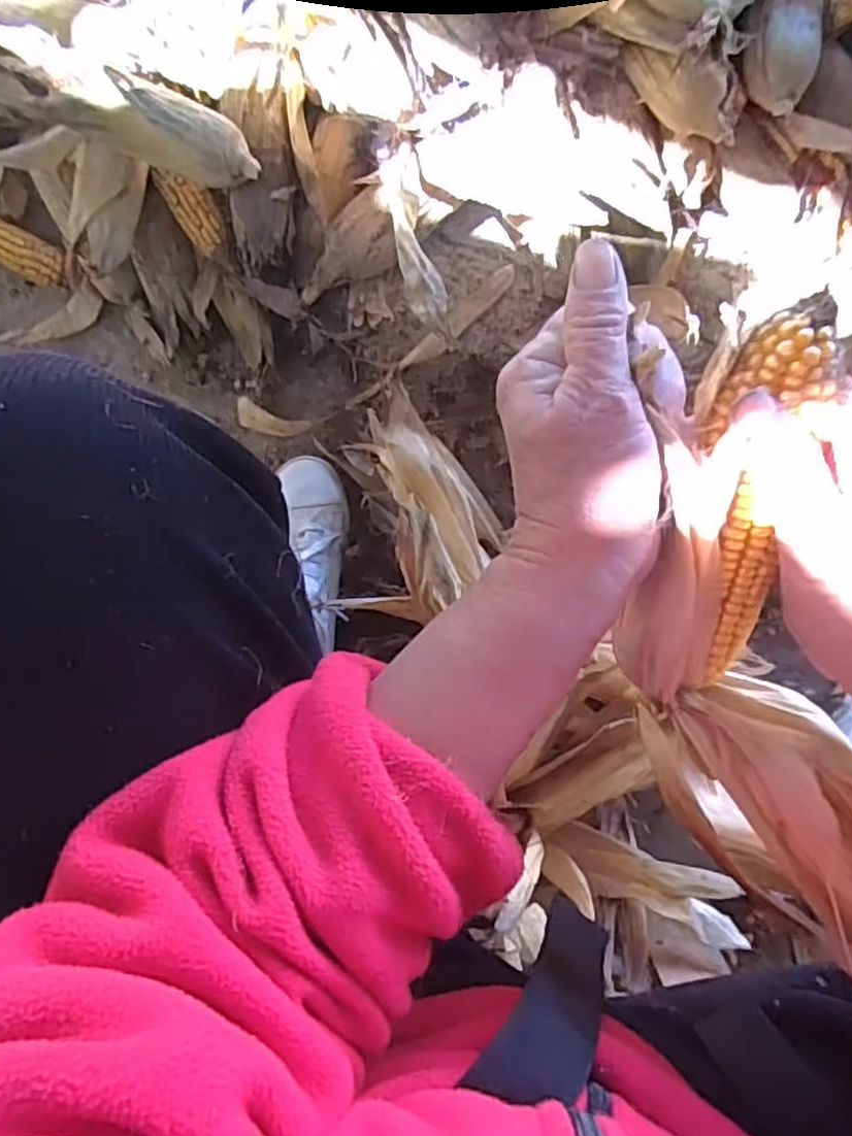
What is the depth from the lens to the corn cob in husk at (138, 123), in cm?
62.0
